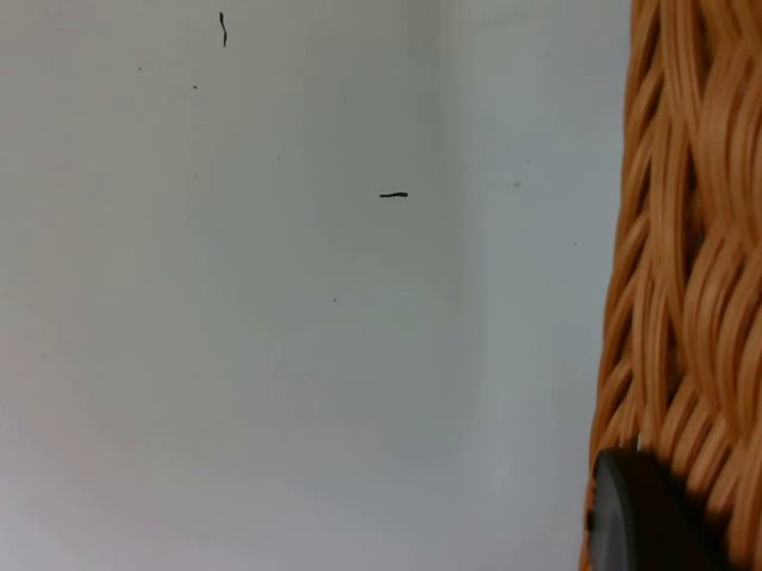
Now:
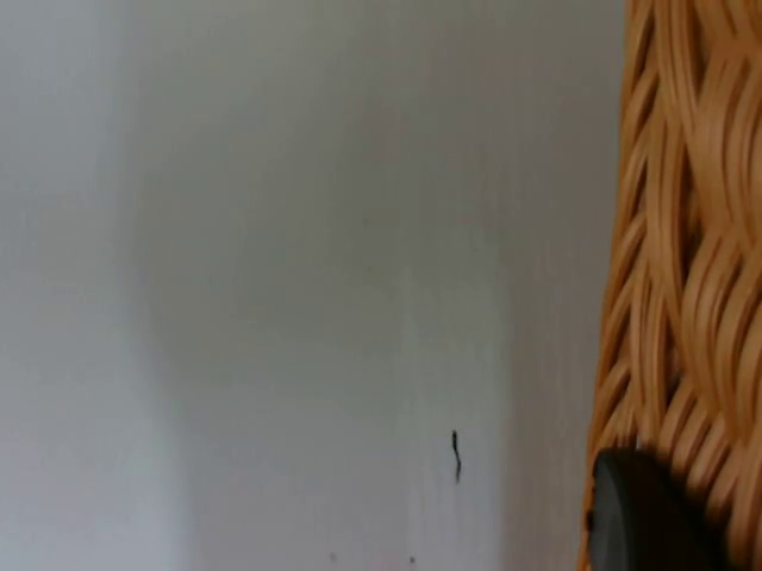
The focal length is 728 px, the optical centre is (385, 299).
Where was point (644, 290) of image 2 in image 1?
moved
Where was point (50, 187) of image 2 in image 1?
out of view
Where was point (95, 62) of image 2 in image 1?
out of view
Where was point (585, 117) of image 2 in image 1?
out of view
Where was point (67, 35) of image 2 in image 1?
out of view
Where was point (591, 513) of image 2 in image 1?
on the gripper
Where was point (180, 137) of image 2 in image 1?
out of view
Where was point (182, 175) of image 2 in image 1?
out of view
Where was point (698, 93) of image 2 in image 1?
moved
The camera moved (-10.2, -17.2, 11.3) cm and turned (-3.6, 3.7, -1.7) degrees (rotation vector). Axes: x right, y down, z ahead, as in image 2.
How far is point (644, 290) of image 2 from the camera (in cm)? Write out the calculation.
Same point in image 1: it moved, so can't triangulate
Estimated depth ~ 11.9 cm
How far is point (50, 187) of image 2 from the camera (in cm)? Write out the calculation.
Same point in image 1: out of view, so can't triangulate
Estimated depth ~ 12.9 cm
